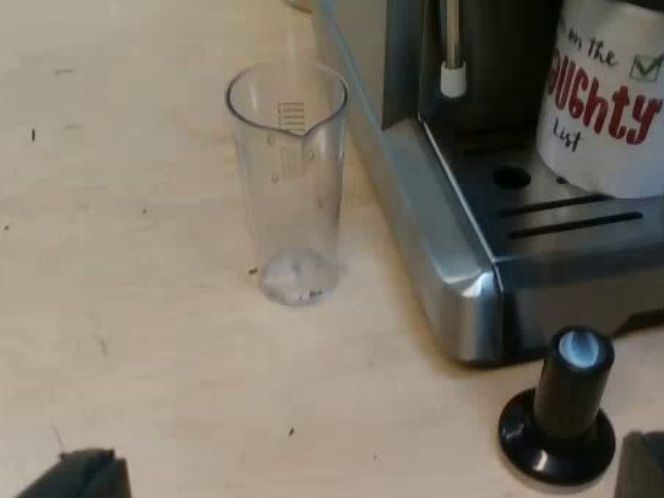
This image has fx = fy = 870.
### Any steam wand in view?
Yes

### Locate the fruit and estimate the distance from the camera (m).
I don't see the fruit anywhere in the frame.

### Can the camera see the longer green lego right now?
No

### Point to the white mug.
(x=621, y=86)

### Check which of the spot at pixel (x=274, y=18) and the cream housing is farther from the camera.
I don't see any cream housing in this image.

